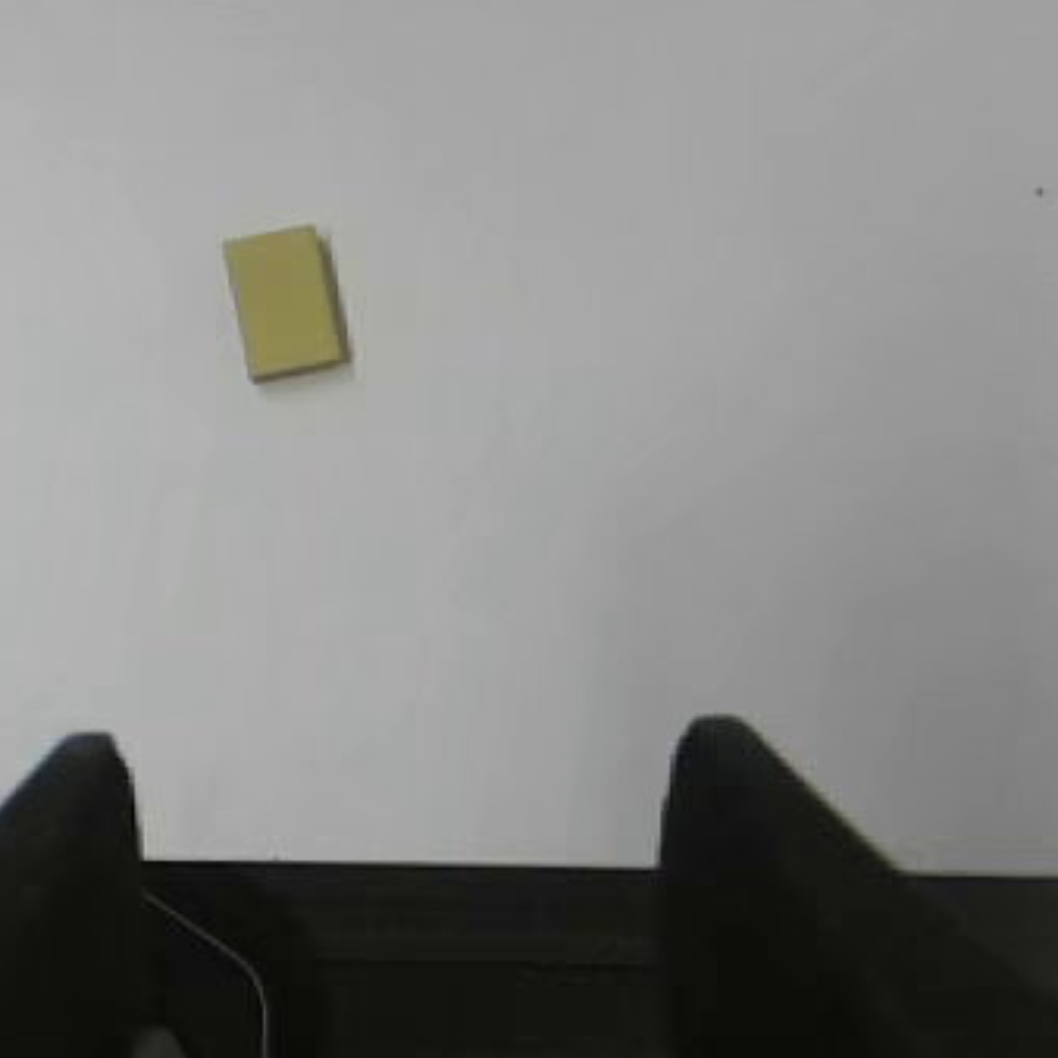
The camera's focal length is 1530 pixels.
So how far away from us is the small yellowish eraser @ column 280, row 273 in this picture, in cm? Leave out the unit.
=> 33.7
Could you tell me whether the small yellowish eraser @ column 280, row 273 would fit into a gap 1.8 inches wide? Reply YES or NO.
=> YES
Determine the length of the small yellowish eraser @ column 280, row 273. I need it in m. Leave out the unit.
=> 0.031
